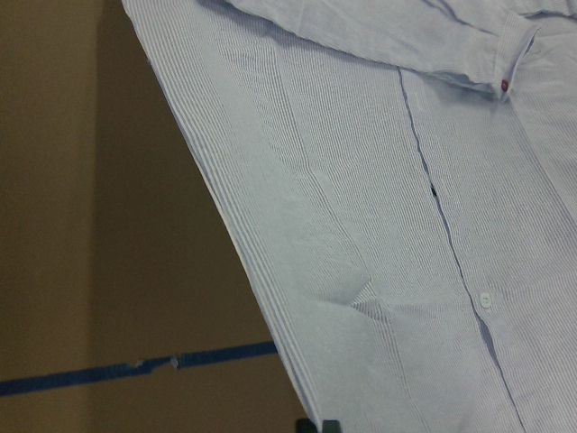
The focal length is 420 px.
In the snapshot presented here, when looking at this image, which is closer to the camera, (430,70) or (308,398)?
(308,398)

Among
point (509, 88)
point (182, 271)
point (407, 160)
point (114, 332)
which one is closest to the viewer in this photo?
point (114, 332)

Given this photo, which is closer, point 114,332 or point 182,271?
point 114,332

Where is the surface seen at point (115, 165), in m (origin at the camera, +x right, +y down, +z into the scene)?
(-0.133, -0.041, 0.324)

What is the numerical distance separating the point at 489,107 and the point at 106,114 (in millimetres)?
347

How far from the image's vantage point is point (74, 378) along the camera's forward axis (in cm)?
29.0

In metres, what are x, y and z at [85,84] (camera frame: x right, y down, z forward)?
(-0.158, -0.105, 0.325)

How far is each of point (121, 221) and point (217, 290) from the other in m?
0.09

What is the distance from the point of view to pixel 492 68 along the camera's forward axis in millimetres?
404

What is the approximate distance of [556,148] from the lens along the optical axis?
40.7 cm

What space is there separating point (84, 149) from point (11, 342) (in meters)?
0.14

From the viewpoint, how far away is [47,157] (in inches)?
12.13

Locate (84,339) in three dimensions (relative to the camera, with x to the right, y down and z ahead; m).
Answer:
(-0.145, 0.085, 0.296)

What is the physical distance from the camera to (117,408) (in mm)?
296

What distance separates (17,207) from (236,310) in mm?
175

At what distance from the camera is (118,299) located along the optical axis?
0.31 metres

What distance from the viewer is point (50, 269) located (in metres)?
0.30

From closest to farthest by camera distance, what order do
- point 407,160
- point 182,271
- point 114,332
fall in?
point 114,332
point 182,271
point 407,160

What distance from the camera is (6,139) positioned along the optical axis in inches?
11.85

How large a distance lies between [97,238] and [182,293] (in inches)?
2.94

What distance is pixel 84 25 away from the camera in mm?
332

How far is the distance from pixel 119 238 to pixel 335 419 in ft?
0.71

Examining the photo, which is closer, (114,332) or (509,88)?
(114,332)
